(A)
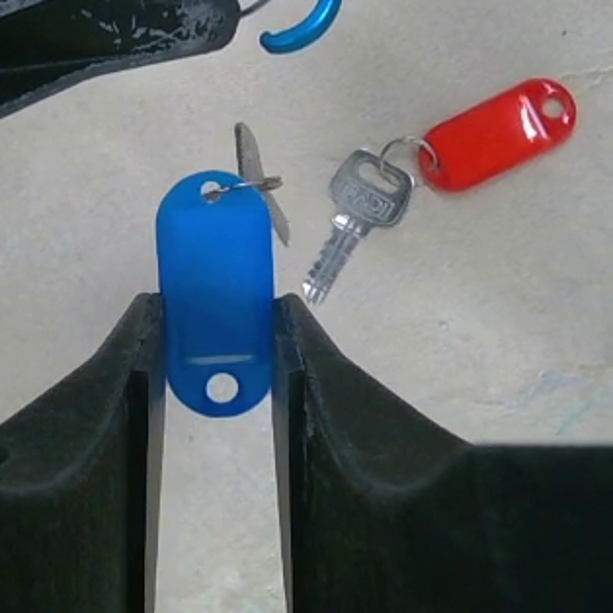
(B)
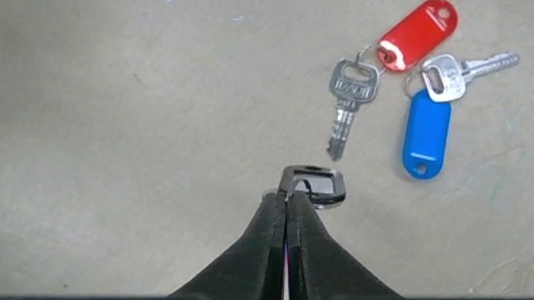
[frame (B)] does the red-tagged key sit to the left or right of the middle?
Right
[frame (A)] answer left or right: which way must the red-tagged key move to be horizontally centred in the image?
Left
